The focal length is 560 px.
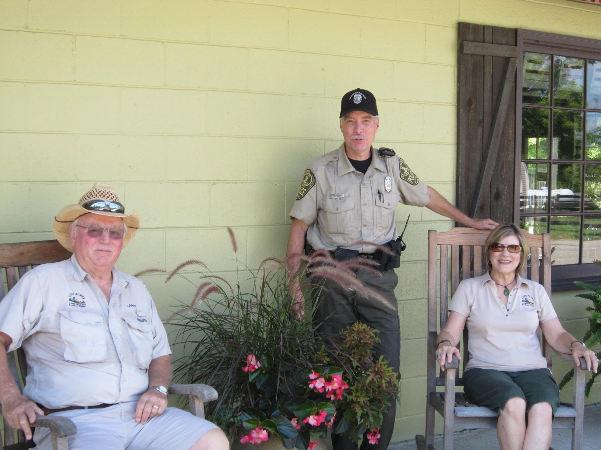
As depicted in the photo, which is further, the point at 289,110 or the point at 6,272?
the point at 289,110

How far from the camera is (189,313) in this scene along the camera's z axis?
2865 mm

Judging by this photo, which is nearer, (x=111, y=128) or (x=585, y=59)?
(x=111, y=128)

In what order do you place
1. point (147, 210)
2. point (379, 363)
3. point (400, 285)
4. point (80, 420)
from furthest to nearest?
point (400, 285), point (147, 210), point (379, 363), point (80, 420)

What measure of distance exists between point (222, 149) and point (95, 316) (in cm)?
114

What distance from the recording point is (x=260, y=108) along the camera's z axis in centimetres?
300

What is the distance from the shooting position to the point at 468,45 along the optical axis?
11.2 ft

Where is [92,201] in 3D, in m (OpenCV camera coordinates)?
(-0.83, -0.09, 2.23)

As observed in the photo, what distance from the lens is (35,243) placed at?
2.36 m

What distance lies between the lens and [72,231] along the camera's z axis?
89.2 inches

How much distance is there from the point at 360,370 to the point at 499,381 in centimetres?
64

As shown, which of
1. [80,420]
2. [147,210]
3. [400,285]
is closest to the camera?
[80,420]

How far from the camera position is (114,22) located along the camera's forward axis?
8.82ft

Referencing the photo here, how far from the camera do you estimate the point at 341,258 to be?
2742mm

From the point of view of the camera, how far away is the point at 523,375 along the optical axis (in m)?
2.60

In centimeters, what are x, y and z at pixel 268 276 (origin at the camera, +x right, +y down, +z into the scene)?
(-16, 26, 289)

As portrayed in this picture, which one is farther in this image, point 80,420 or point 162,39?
point 162,39

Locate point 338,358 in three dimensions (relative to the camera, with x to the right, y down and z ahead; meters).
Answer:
(0.16, 0.56, 2.37)

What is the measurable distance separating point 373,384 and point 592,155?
283cm

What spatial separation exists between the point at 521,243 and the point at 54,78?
2.37m

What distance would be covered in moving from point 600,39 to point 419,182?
1.94m

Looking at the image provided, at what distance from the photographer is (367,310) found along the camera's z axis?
9.21 ft

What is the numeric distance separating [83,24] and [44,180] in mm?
756
